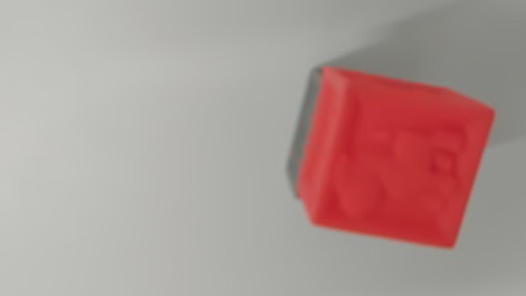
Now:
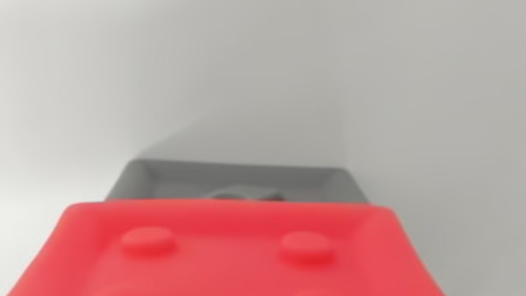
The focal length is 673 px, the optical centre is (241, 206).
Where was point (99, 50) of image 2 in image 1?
[311, 10]
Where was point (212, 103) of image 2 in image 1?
[359, 46]
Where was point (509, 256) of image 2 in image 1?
[486, 149]
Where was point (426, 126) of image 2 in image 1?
[458, 75]
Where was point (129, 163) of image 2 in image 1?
[313, 68]
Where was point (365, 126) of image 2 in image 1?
[429, 70]
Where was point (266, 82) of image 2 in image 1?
[387, 40]
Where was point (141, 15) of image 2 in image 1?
out of view
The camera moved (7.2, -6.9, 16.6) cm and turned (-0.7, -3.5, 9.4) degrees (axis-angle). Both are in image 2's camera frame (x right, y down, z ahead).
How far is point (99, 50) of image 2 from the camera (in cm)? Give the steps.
Match in image 1: (311, 10)
Lens distortion: small
Without the rotation = (311, 10) rotated by (0.7, 3.5, -9.4) degrees = (319, -13)
Disparity in x = 319 − 99 = 220 px
Pixels from centre = 319 − 241 = 78 px
Depth = (focal length × move right − pixels from centre × move ahead) ÷ disparity = (673 × 7.2 − 78 × 16.6) ÷ 220 = (4845.6 − 1294.8) ÷ 220 = 3550.8 ÷ 220 = 16.1 cm
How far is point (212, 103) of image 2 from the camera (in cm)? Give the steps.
Match in image 1: (359, 46)
Lens distortion: small
Without the rotation = (359, 46) rotated by (0.7, 3.5, -9.4) degrees = (373, 15)
Disparity in x = 373 − 212 = 161 px
Pixels from centre = 373 − 241 = 132 px
Depth = (focal length × move right − pixels from centre × move ahead) ÷ disparity = (673 × 7.2 − 132 × 16.6) ÷ 161 = (4845.6 − 2191.2) ÷ 161 = 2654.4 ÷ 161 = 16.5 cm
